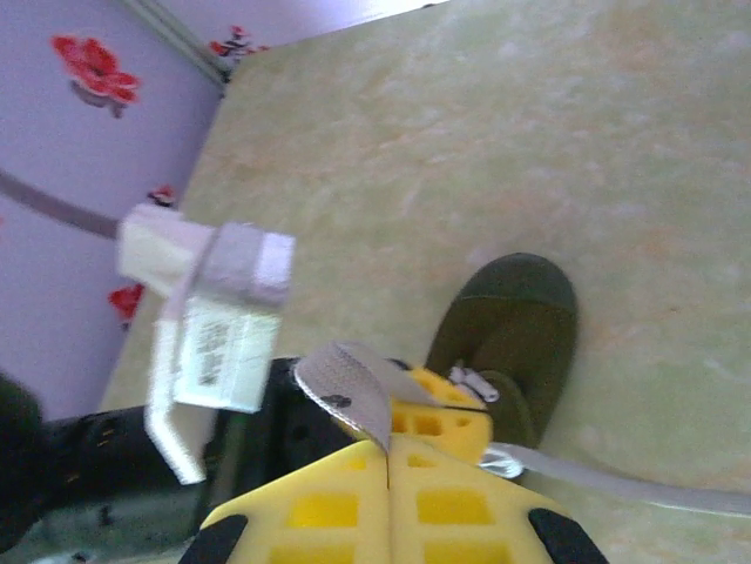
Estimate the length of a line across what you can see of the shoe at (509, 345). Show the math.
Actual size ≈ 9.7 cm
Opposite edges: (445, 316), (569, 372)
Size in pixels = sqrt((569 - 445)^2 + (372 - 316)^2) = 136 px
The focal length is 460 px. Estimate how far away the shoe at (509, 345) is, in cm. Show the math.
Depth = focal length * actual size / size in pixels = 460 * 9.7 / 136 = 32.8 cm
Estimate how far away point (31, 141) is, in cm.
58.6
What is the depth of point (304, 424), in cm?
16.0
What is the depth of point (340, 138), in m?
0.536
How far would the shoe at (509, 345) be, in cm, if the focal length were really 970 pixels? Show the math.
Depth = focal length * actual size / size in pixels = 970 * 9.7 / 136 = 69.2 cm
